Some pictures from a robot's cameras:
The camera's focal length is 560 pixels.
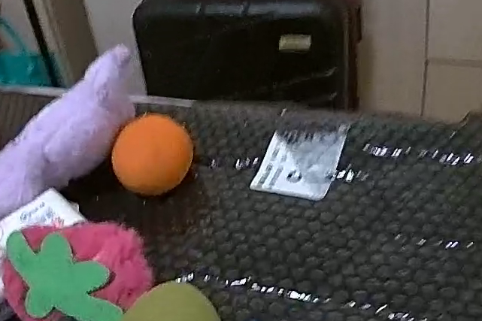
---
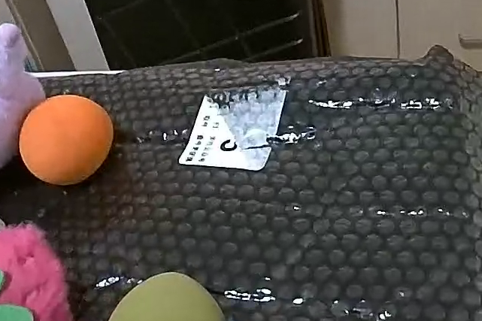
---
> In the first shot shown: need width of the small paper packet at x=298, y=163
Around 0.038 m, I'd say.
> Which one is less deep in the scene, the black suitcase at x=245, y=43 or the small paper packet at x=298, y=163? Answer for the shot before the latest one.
The small paper packet is in front.
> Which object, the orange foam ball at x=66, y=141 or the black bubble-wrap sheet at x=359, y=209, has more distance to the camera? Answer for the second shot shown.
The orange foam ball, it's more distant.
